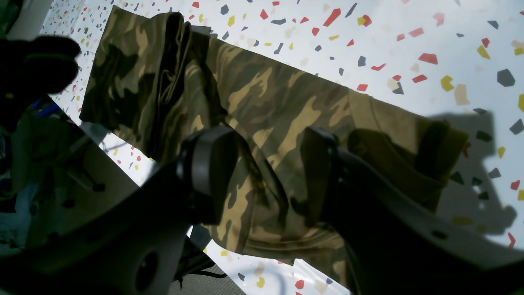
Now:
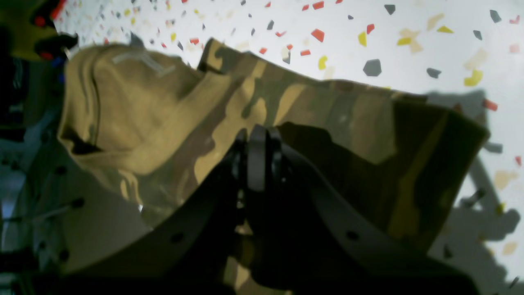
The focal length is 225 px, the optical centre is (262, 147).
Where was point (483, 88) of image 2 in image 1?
out of view
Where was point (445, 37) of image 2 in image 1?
out of view
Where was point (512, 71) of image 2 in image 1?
out of view
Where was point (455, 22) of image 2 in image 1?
out of view
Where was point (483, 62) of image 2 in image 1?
out of view
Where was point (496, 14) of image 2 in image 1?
out of view
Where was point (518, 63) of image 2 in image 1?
out of view
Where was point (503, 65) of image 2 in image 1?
out of view
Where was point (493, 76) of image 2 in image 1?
out of view
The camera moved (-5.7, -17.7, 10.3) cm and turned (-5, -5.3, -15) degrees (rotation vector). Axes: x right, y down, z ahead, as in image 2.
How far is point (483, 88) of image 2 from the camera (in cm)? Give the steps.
In image 1: out of view, so can't triangulate
Depth by eye ≈ 15.2 cm
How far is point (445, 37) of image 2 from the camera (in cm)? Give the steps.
In image 1: out of view, so can't triangulate
Depth by eye ≈ 16.4 cm
